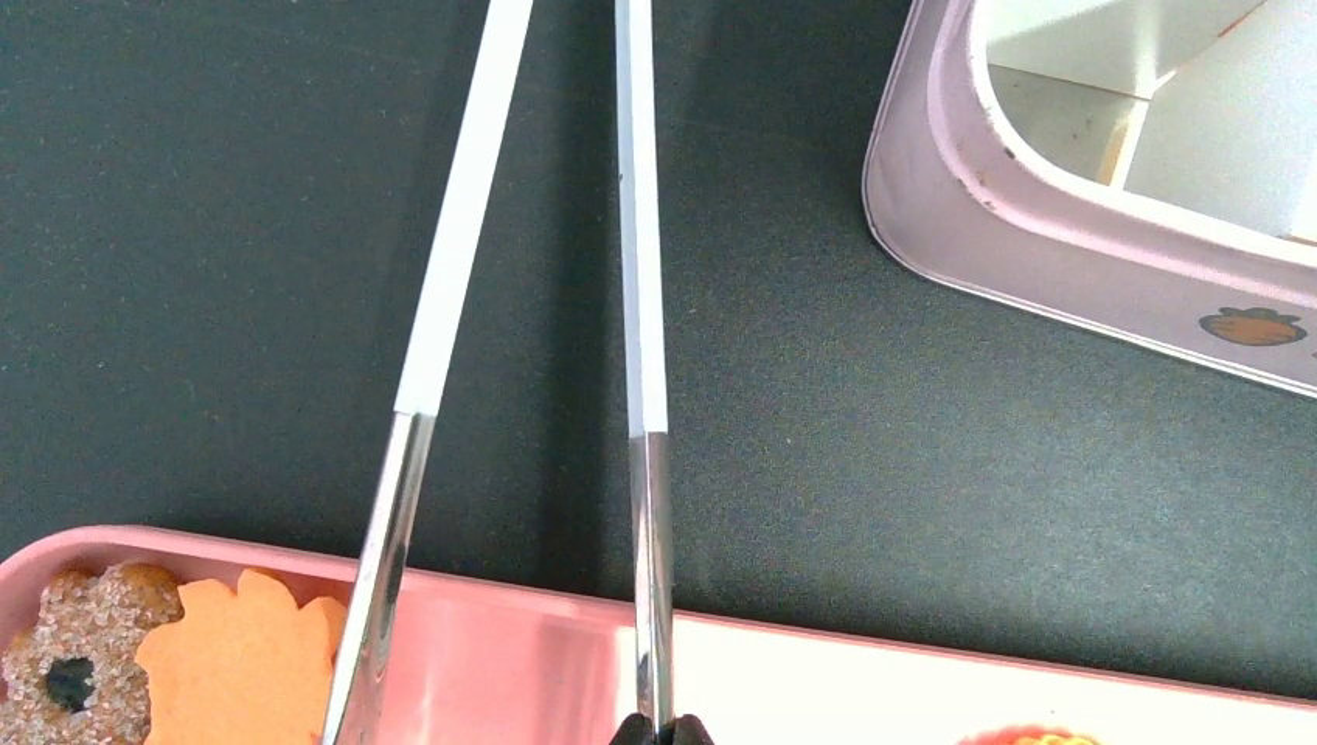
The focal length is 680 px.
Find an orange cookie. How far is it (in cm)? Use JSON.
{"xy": [239, 660], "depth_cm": 12.7}
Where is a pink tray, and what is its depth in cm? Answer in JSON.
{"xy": [510, 674], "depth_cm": 13.4}
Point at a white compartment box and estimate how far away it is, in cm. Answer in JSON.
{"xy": [1072, 233], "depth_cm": 8.6}
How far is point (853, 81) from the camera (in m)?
0.134
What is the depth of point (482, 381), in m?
0.139
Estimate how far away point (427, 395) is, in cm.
13.3
